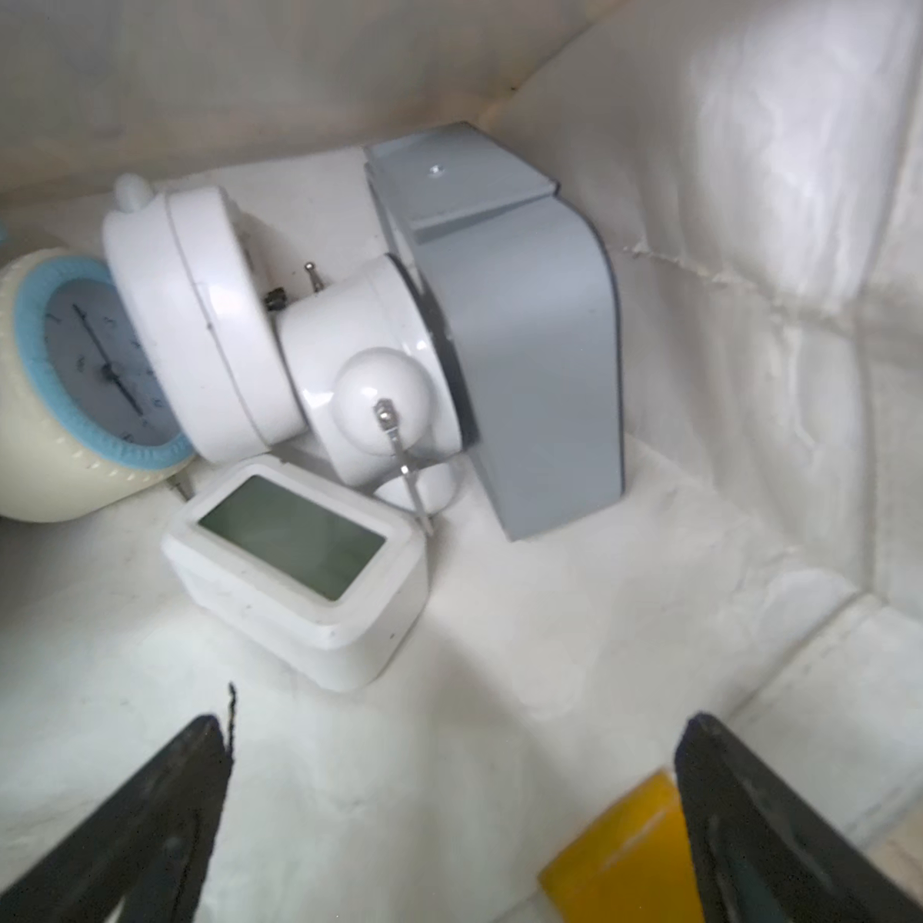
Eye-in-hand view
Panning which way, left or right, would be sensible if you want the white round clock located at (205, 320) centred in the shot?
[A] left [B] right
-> [A]
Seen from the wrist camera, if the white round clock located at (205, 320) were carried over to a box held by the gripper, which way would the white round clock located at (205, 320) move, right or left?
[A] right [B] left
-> [A]
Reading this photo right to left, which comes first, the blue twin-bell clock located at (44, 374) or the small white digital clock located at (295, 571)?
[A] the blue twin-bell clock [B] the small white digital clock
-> [B]
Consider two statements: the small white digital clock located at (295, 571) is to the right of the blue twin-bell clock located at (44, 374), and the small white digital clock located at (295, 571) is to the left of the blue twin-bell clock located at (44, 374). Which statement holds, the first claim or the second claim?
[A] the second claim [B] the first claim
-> [B]
